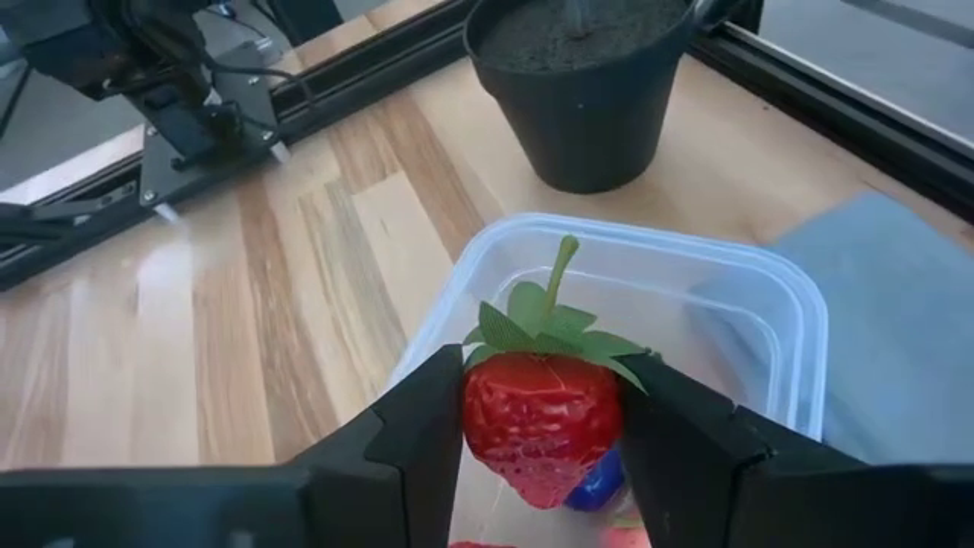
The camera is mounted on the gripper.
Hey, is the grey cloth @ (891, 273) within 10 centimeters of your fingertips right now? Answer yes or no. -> No
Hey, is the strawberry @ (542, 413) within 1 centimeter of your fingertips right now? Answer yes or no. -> No
